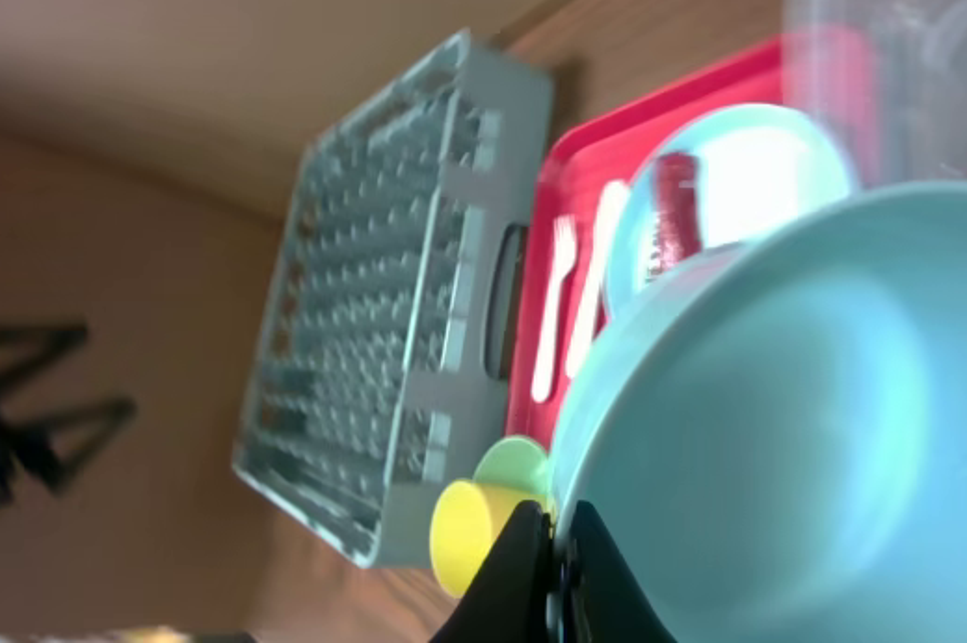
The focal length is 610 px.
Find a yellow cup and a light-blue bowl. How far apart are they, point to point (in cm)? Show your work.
Yellow cup: at (475, 506), depth ≈ 41.5 cm
Light-blue bowl: at (854, 441), depth ≈ 15.0 cm
Gap across the image ≈ 16.6 cm
Depth gap = 41.5 - 15.0 = 26.5 cm
Total distance = sqrt(gap across the image^2 + depth gap^2) = sqrt(16.6^2 + 26.5^2) = 31.3 cm
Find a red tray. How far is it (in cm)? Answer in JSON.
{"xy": [599, 153], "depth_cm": 51.7}
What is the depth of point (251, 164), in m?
0.949
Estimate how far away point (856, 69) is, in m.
0.343
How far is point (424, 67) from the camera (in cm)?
61.4
